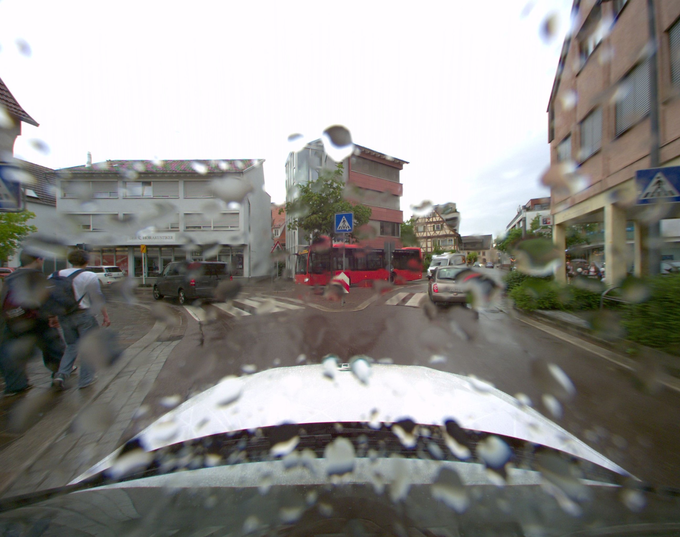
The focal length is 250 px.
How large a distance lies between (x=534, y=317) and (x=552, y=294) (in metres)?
0.96

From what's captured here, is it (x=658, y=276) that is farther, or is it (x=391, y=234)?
(x=391, y=234)

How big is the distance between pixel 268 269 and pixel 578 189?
25.6m

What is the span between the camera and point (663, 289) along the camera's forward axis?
3.59 meters

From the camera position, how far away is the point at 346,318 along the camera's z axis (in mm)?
7121

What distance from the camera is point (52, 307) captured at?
302 cm

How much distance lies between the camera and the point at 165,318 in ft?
25.6

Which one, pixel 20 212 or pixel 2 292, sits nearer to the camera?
pixel 2 292

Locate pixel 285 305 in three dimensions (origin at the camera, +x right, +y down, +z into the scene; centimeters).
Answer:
(-224, 146, 970)

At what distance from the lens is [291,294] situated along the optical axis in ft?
43.9

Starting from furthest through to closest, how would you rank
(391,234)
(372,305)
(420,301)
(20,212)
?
(391,234) → (420,301) → (372,305) → (20,212)

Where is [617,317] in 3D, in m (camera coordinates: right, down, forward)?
(4.86, 0.89, 4.52)

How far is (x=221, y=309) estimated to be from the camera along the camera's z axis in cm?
950

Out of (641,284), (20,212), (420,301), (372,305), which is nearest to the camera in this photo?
(20,212)

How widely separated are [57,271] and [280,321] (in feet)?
14.8

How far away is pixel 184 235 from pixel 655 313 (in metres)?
25.2

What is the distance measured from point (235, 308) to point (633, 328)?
34.3 ft

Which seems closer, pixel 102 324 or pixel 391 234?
pixel 102 324

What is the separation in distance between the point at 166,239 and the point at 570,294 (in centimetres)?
2559

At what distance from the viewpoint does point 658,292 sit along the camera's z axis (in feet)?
11.9

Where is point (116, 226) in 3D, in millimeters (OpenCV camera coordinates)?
(-19097, -3354, 21252)

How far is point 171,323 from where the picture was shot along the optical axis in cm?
716

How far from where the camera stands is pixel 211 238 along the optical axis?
21149 mm
